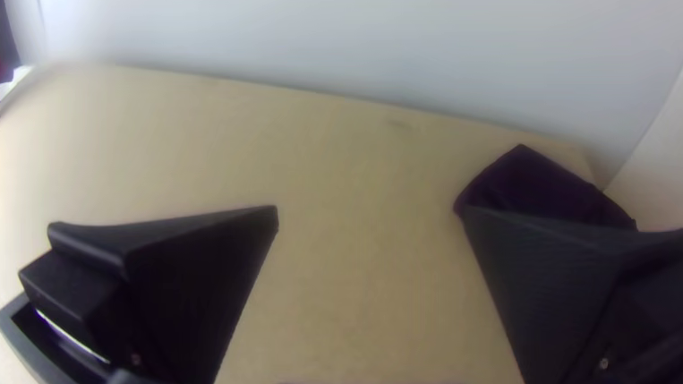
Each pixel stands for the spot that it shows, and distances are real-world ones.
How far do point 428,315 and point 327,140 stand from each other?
0.234 m

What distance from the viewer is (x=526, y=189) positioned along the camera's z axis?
0.290m

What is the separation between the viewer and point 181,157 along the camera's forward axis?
0.341 meters

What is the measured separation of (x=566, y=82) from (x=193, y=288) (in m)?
0.612

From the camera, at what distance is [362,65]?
50.5 cm

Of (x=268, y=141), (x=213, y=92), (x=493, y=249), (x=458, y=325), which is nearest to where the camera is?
(x=493, y=249)

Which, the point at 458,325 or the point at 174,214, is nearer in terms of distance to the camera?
the point at 458,325

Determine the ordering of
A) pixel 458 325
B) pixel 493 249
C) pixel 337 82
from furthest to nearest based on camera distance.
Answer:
pixel 337 82
pixel 458 325
pixel 493 249

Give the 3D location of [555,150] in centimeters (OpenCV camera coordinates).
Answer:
(32.4, -5.0, 38.5)

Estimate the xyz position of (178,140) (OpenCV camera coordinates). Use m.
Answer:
(-0.215, -0.058, 0.359)

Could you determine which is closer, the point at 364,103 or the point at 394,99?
the point at 364,103

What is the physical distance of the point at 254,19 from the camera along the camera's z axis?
470 millimetres

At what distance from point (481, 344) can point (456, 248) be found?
0.334ft

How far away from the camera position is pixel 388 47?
0.466 meters

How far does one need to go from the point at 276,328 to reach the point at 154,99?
0.386 m

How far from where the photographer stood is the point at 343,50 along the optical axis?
1.601ft

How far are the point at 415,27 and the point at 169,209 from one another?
17.12 inches

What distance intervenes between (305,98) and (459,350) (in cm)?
36.9

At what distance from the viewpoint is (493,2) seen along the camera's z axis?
0.360m

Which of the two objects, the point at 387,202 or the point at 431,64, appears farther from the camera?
the point at 431,64

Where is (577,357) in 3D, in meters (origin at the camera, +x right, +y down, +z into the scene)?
(0.048, 0.040, 0.045)

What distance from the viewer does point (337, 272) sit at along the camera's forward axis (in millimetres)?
273

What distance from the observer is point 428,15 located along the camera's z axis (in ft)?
1.333
